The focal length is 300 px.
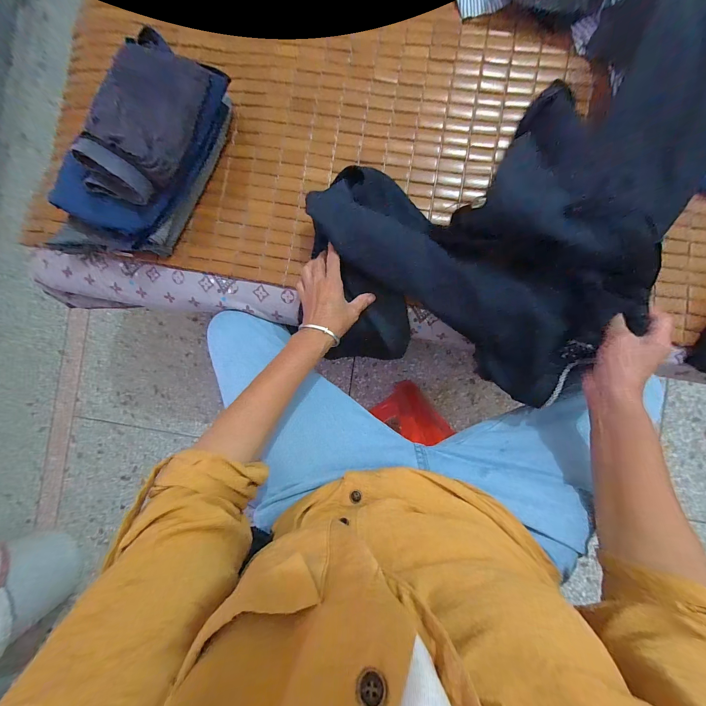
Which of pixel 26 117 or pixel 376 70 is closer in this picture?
pixel 376 70

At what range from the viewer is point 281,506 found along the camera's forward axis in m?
0.36

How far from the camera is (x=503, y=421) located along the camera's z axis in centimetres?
44.6

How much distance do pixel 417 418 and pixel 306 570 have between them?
0.47 meters

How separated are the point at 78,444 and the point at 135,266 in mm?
881

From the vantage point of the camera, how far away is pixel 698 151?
395 mm

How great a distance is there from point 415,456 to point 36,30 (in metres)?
1.91

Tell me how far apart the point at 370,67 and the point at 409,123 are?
0.11m

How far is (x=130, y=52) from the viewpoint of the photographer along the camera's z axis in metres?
0.41

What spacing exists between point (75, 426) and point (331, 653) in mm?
1259

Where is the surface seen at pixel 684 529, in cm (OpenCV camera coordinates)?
(30.5, 16.3, 28.0)

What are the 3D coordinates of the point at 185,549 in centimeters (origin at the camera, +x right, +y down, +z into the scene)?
(-12.0, 14.0, 21.7)

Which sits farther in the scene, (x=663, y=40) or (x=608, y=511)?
(x=663, y=40)

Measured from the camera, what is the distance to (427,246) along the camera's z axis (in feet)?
1.29

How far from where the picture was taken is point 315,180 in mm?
485

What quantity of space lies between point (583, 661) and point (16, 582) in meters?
1.34

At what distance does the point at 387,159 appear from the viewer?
0.49 metres

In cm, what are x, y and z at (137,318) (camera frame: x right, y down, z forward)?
(-70.8, -11.4, 99.8)

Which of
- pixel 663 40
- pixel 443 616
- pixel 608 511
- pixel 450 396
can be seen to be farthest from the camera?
pixel 450 396

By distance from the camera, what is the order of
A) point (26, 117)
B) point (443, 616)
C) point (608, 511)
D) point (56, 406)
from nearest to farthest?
point (443, 616), point (608, 511), point (56, 406), point (26, 117)

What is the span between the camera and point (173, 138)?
16.12 inches

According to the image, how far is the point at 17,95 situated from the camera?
3.666 feet

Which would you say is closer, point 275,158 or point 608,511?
point 608,511
